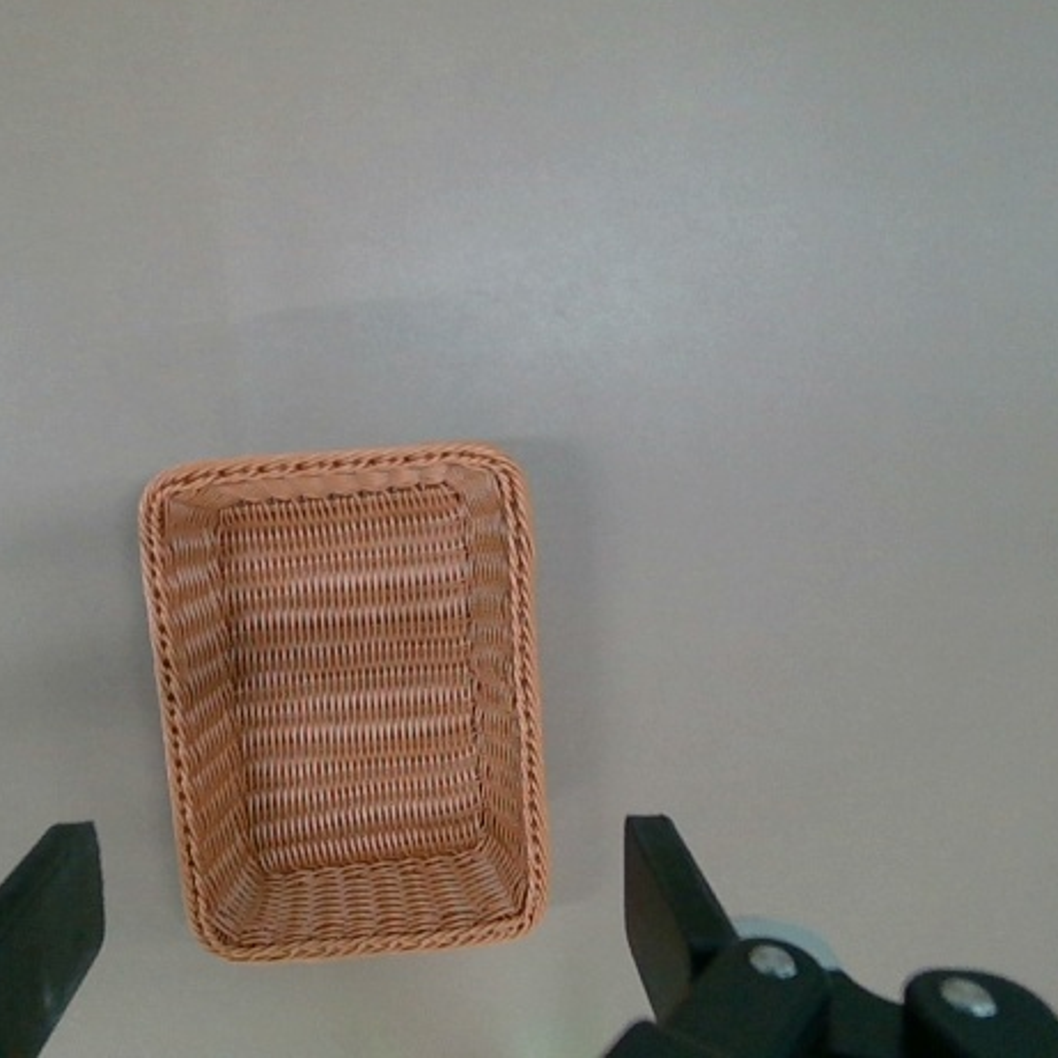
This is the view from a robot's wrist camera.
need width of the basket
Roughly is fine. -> 24 centimetres.
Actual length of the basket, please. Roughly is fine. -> 34 centimetres.
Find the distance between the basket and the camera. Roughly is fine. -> 62 centimetres.
